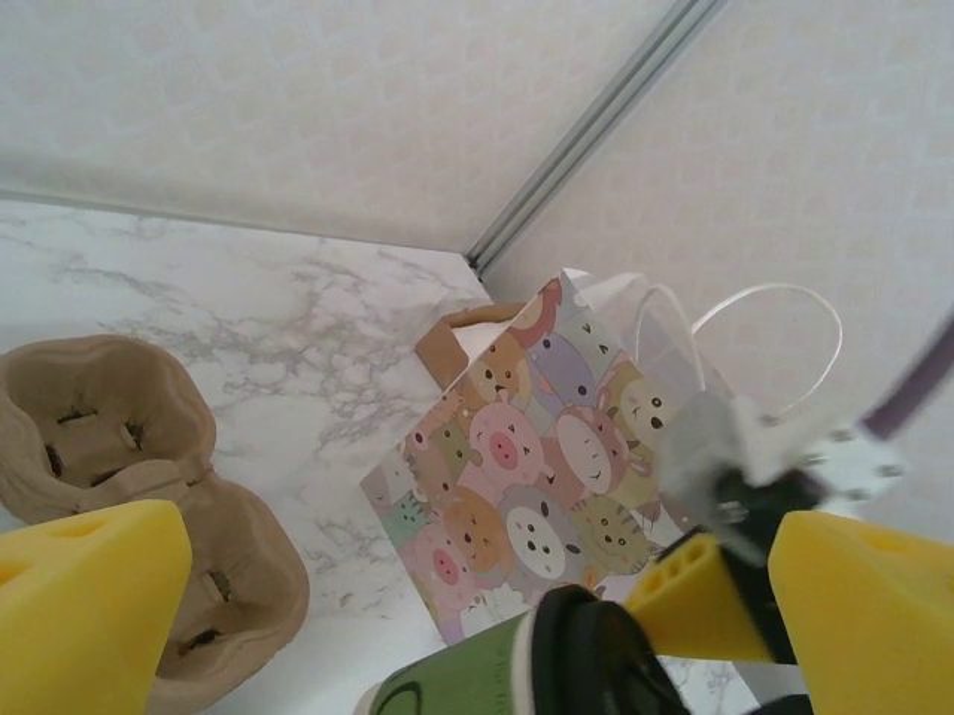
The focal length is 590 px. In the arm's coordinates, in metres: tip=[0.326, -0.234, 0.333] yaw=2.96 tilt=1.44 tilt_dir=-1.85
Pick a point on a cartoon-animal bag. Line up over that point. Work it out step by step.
Cartoon-animal bag: at (544, 477)
Spot straight below the gripper: below the image
Gap right in the image ≈ 0.155 m
Gap up in the image ≈ 0.185 m
Image right, in the arm's axes = (cos(yaw), sin(yaw)) = (cos(2.96), sin(2.96)) = (-0.984, 0.181)
Image up, in the arm's axes = (-sin(yaw), cos(yaw)) = (-0.181, -0.984)
Move = gap right * image right + gap up * image up = 0.155 * (-0.984, 0.181) + 0.185 * (-0.181, -0.984) = (-0.186, -0.154) m
Target = tip + move = (0.326, -0.234) + (-0.186, -0.154) = (0.140, -0.388) m
Length of the move = sqrt((-0.186)^2 + (-0.154)^2) = 0.241 m
Lined up before moving (within 0.02 m)? 0.241 >= 0.02, so no
